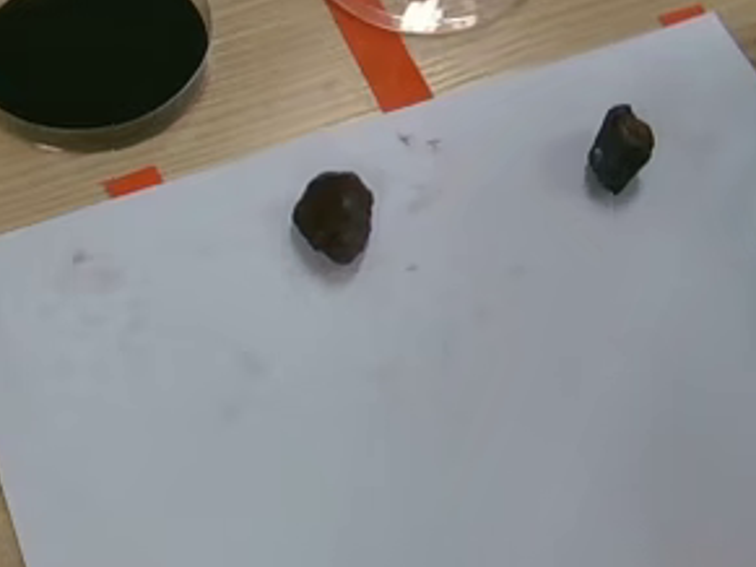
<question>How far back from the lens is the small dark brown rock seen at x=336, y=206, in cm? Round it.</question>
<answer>32 cm.</answer>
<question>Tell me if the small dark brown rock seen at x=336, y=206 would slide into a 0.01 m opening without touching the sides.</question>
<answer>No.</answer>
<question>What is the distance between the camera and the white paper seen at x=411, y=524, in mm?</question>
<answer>301 mm.</answer>
